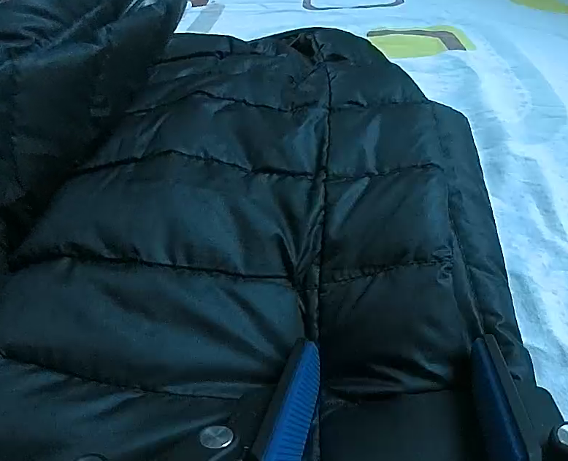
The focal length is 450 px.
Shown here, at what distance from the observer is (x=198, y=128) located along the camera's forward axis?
18.2 cm

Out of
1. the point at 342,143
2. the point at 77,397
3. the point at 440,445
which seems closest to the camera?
the point at 440,445

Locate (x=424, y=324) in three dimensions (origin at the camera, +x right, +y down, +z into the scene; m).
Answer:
(0.036, 0.025, 0.111)

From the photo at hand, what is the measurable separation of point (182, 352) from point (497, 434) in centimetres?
8.3

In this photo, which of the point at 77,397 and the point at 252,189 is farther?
the point at 252,189

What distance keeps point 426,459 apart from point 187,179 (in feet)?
0.40

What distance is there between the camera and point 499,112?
219 millimetres

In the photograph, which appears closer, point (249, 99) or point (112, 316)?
point (112, 316)

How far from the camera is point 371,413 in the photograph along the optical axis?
0.10 meters

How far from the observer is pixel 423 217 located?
13.4 centimetres

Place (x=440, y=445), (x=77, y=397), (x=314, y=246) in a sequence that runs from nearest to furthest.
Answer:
(x=440, y=445) < (x=77, y=397) < (x=314, y=246)

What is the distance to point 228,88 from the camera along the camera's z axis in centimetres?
20.2

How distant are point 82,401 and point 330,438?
71 mm

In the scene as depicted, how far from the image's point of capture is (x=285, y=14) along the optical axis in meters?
0.38

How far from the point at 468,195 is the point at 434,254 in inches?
1.47

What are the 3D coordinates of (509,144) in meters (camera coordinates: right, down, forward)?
(0.109, -0.043, 0.196)

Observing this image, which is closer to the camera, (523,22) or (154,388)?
(154,388)

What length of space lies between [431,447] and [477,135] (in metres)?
0.16

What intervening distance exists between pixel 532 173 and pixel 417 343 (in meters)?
0.12

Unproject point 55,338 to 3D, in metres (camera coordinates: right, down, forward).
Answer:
(-0.074, 0.032, 0.126)

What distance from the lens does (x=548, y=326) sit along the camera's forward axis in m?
0.12

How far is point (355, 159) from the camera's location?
0.527ft

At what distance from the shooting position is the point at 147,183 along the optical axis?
0.536 ft
